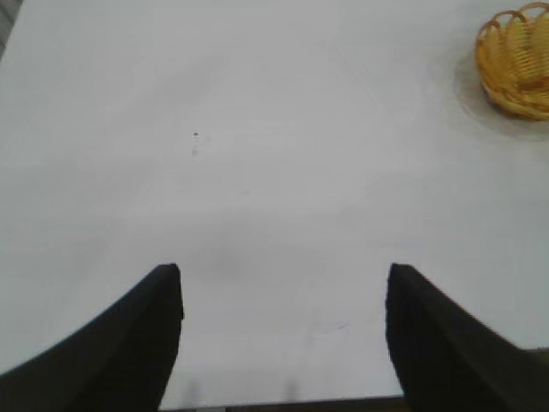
* **the spot at pixel (x=301, y=53) depth (from camera):** 18.1in
* **the spot at pixel (x=420, y=240) vs the spot at pixel (x=19, y=69) farther:** the spot at pixel (x=19, y=69)
* **depth to the spot at pixel (x=244, y=398):** 12.5in
* **the spot at pixel (x=439, y=201) → the spot at pixel (x=244, y=398) length:** 8.3in
* **Euclidean the spot at pixel (x=420, y=240)–the spot at pixel (x=301, y=53):** 8.8in
* **viewer distance to the spot at pixel (x=115, y=340):** 3.3in
* **the spot at pixel (x=439, y=201) distance to camera:** 14.7in
* **the spot at pixel (x=200, y=35) depth:** 19.0in
